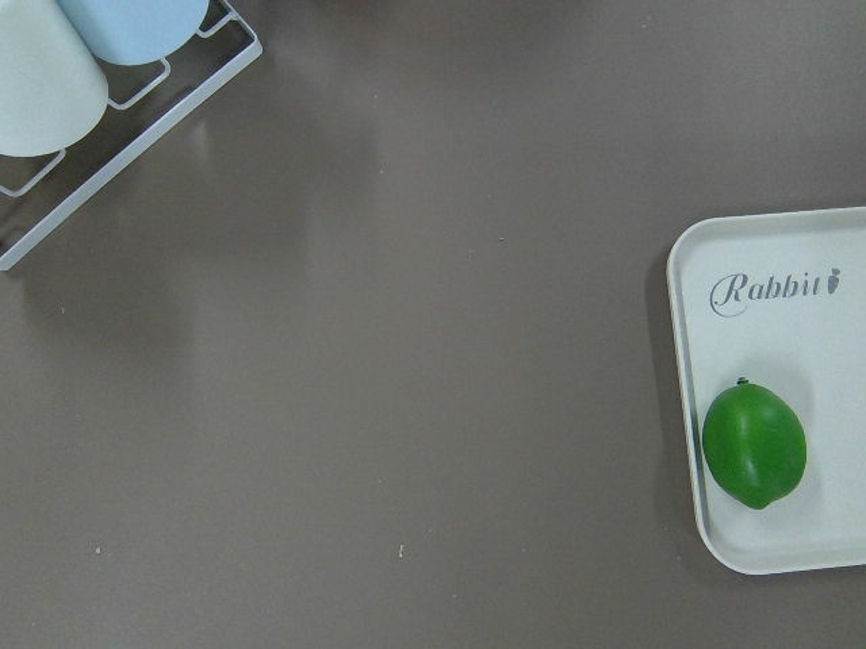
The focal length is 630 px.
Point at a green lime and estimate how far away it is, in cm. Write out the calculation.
Position in the image: (754, 445)
Endpoints: (713, 476), (793, 412)
Apparent size = sqrt((793 - 713)^2 + (476 - 412)^2) = 102 px
True size ≈ 5.8 cm
Depth = focal length * true size / apparent size = 630 * 5.8 / 102 = 35.8 cm
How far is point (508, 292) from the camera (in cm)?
40.8
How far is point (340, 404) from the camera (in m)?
0.400
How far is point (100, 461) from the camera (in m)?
0.395
